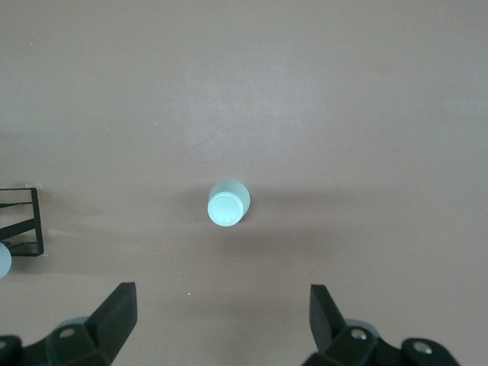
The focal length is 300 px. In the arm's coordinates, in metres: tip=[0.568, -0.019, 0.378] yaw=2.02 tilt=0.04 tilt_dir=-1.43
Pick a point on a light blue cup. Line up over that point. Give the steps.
Light blue cup: pixel (229, 200)
Spot straight below the gripper: (245, 199)
Gap right in the image ≈ -0.023 m
Gap up in the image ≈ 0.005 m
Image right, in the arm's axes = (cos(yaw), sin(yaw)) = (cos(2.02), sin(2.02)) = (-0.434, 0.901)
Image up, in the arm's axes = (-sin(yaw), cos(yaw)) = (-0.901, -0.434)
Move = gap right × image right + gap up × image up = -0.023 × (-0.434, 0.901) + 0.005 × (-0.901, -0.434) = (0.005, -0.023) m
Goal = tip + move = (0.568, -0.019) + (0.005, -0.023) = (0.573, -0.042) m
Length of the move = √(0.005² + (-0.023)²) = 0.024 m
Already lined up (within 0.02 m)? 0.024 ≥ 0.02, so no
